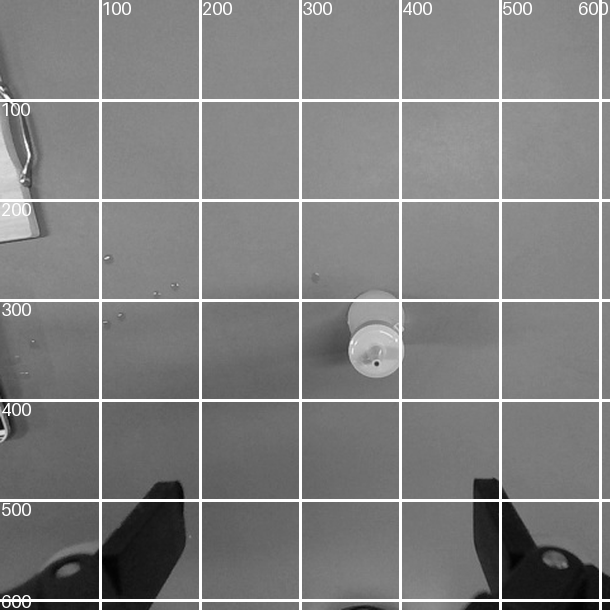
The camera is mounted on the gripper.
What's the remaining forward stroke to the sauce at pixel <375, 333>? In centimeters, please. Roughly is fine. 29
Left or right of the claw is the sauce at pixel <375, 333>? right
